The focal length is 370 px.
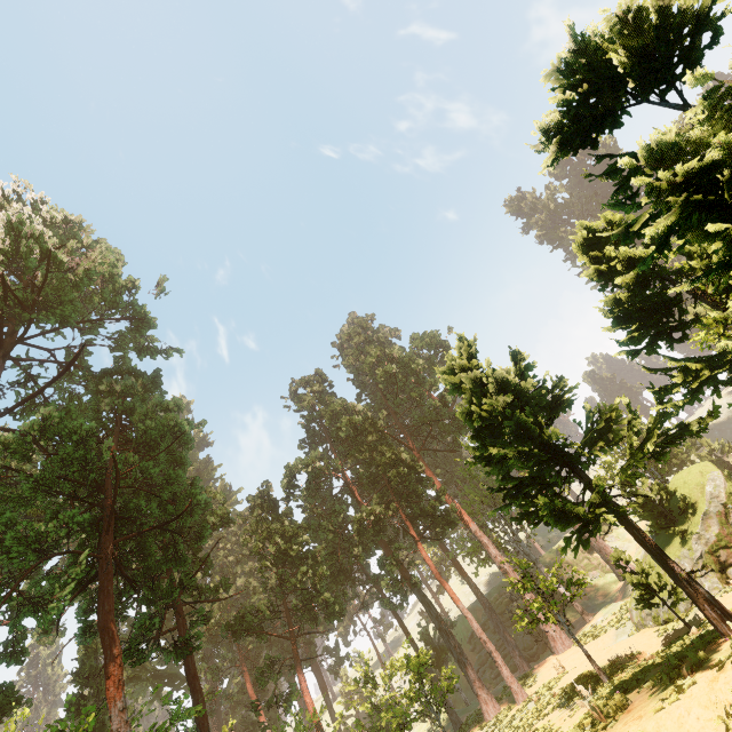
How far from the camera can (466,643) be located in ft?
149

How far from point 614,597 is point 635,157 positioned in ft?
174

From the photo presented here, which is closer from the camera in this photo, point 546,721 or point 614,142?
point 546,721

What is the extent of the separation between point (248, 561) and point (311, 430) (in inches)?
792

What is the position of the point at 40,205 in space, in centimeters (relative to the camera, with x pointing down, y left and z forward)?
(-1430, 2895, 3256)

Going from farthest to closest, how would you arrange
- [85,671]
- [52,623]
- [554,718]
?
[85,671], [52,623], [554,718]

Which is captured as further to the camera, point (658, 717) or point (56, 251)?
point (56, 251)

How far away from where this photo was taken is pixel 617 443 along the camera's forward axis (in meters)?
12.9

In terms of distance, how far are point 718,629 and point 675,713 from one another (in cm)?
331

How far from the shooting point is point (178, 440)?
24.2 metres

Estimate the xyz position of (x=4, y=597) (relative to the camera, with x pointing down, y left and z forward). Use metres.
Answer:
(8.47, 13.24, 13.39)

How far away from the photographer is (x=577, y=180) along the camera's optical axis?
79812 millimetres

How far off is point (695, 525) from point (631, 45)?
2451 cm

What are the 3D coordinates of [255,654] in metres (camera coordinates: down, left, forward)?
(35.51, 13.57, 45.00)

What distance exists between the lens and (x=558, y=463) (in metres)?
11.4

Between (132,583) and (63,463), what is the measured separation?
720 cm

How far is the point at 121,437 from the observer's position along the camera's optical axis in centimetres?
2716

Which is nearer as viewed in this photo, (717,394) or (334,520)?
(717,394)

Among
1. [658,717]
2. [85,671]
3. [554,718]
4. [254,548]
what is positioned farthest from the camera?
[85,671]

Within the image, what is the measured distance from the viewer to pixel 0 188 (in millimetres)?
30000

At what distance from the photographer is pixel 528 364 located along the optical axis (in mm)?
13633

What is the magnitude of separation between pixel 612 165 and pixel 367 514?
3088cm

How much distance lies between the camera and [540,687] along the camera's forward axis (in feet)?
70.5
